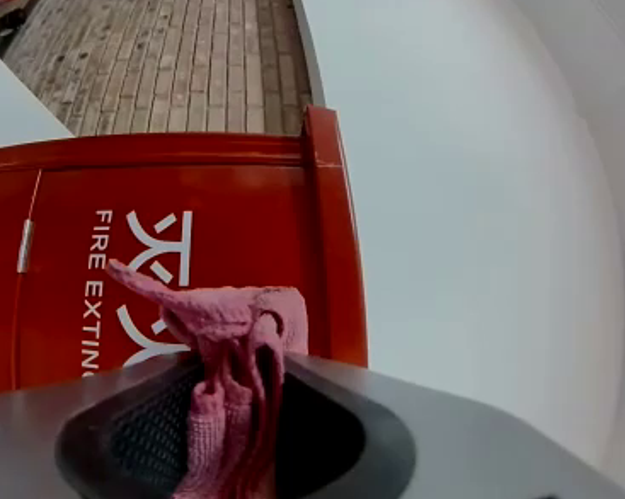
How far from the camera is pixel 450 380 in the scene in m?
0.605

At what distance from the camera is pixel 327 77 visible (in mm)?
637

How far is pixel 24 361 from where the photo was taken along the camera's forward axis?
9.0 centimetres

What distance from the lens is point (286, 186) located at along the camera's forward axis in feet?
0.527

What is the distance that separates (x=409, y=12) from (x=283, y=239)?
4.099 ft

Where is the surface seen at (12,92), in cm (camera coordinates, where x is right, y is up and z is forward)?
(-56.0, 30.6, 22.3)

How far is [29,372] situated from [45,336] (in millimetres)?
28

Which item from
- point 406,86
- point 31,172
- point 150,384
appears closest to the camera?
point 150,384

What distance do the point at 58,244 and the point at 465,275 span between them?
30.62 inches

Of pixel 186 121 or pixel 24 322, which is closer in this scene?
pixel 24 322

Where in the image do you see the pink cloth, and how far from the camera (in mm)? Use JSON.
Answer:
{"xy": [223, 380], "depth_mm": 85}

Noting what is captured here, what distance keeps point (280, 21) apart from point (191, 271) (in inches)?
44.85

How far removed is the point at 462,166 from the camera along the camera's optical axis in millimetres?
716

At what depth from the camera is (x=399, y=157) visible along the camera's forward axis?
652mm

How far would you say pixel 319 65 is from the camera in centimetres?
63.8

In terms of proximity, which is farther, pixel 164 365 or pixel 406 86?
pixel 406 86

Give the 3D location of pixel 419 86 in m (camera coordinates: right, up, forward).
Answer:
(0.365, 0.498, 0.734)

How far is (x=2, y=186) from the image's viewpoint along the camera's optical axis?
98 millimetres
